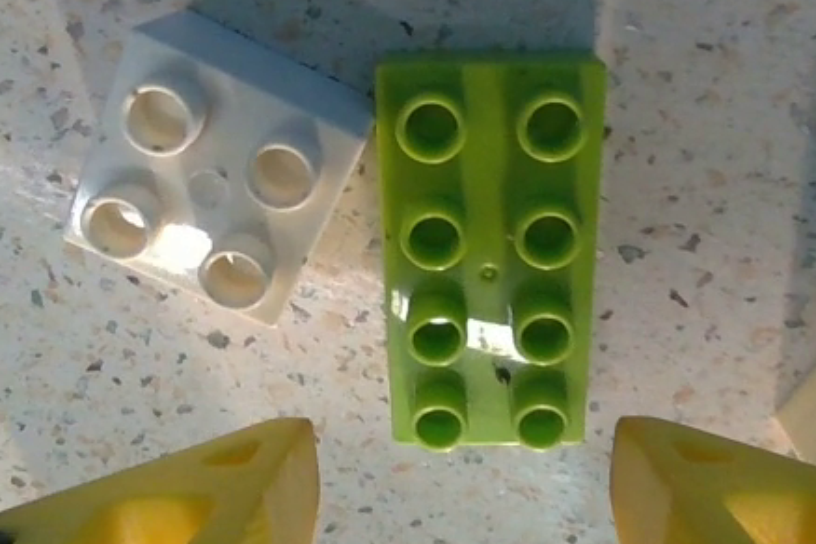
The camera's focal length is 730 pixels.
Input: Suppose the picture is mirrored left-to-right. Is the white lego located at column 220, row 190 then to the right or left of the lime green lego located at column 490, row 248?
Output: Right
Input: After rotating the image a quarter turn to the left, would the lime green lego located at column 490, row 248 sit below or above the white lego located at column 220, row 190?
Output: Above
